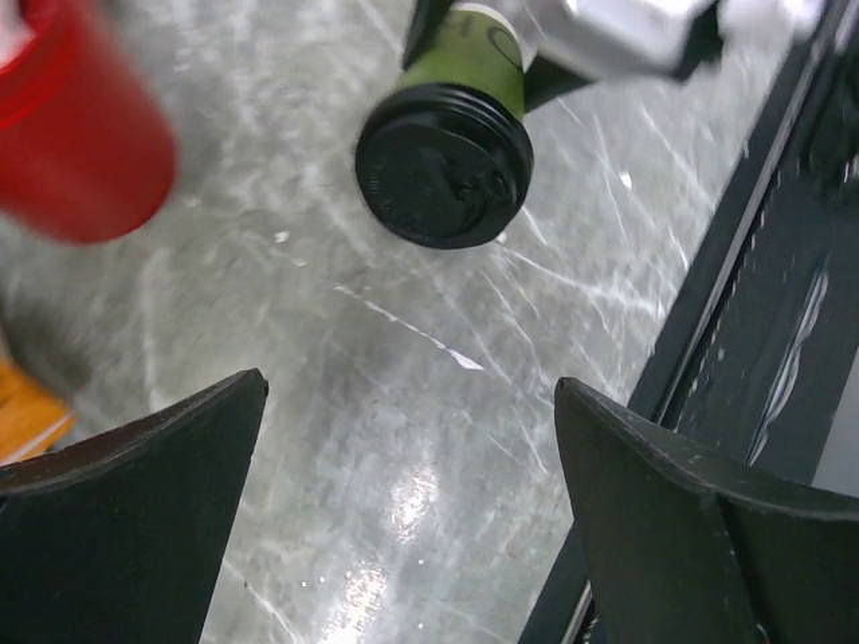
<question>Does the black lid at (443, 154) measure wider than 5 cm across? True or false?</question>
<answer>True</answer>
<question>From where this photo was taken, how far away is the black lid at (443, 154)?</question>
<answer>In this image, the depth of the black lid at (443, 154) is roughly 23.0 cm.</answer>
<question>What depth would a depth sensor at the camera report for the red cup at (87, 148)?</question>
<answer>The depth of the red cup at (87, 148) is 22.5 cm.</answer>
